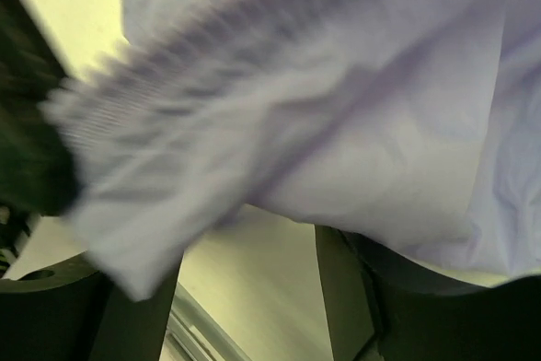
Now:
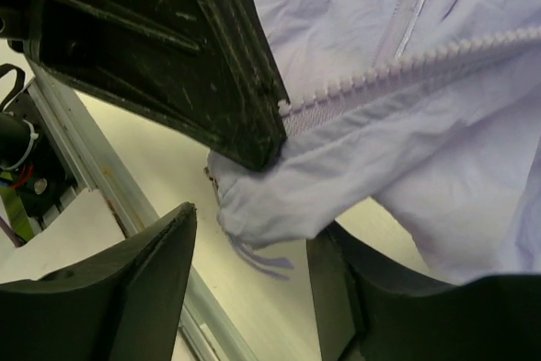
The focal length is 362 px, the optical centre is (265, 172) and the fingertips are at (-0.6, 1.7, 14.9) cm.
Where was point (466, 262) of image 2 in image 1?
[428, 240]
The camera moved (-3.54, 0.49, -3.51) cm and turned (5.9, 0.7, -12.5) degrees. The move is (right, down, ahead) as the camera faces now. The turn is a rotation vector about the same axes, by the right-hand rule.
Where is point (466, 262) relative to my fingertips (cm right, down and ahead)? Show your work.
In image 1: (428, 240)
Lens distortion: small
With the camera's turn undone = (428, 240) rotated by (-5.9, -0.7, 12.5) degrees = (404, 313)
Shift in x = 404 - 466 = -62 px
Pixels from centre = 404 - 265 = 139 px
Depth = (focal length · move right - pixels from centre · move ahead) / shift = (362 · (-3.54) - 139 · (-3.51)) / (-62) = (-1281.48 - (-487.89)) / (-62) = -793.59 / (-62) = 12.8 cm
Right of the camera = (x - centre x) · depth / focal length = (466 - 265) · 12.8 / 362 = 7.1 cm
Down from the camera = (y - centre y) · depth / focal length = (262 - 172) · 12.8 / 362 = 3.2 cm
From the fingertips = (right, down, depth) - fingertips = (7.1, 3.2, 12.8) - (-0.6, 1.7, 14.9) = (7.7, 1.5, -2.1) cm
Would the fingertips close on that exact spot? no
